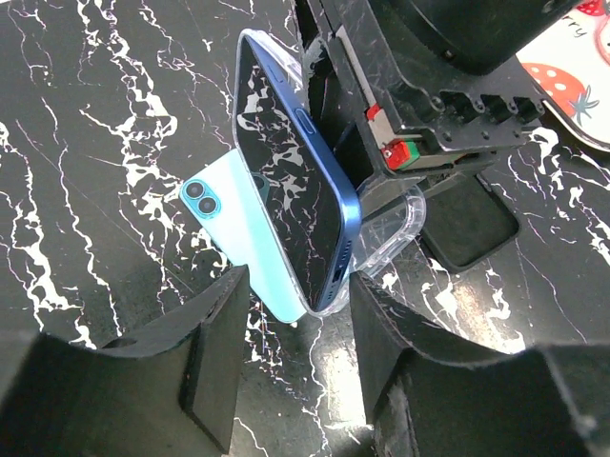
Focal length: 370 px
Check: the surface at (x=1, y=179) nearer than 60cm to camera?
Yes
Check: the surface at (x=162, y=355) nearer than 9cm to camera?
Yes
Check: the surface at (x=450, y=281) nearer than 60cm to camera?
Yes
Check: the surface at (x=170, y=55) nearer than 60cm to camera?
Yes
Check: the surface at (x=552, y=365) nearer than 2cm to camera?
No
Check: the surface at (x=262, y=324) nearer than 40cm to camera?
Yes
